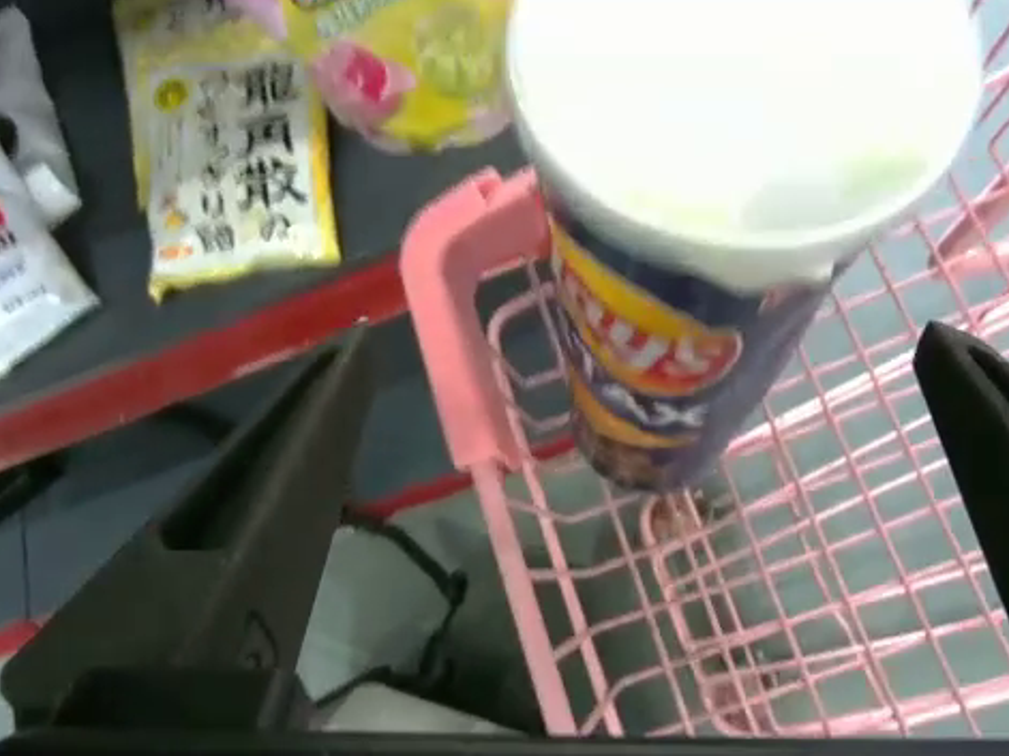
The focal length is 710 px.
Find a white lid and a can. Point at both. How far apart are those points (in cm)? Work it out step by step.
White lid: at (746, 114), depth ≈ 9.5 cm
Can: at (712, 223), depth ≈ 9.3 cm
Gap across the image ≈ 1.6 cm
Depth gap = 9.5 − 9.3 = 0.2 cm
Straight-line distance = √(gap across the image² + depth gap²) = √(1.6² + 0.2²) = 1.6 cm
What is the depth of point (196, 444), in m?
0.90
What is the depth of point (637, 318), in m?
0.12
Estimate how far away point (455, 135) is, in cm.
45.2
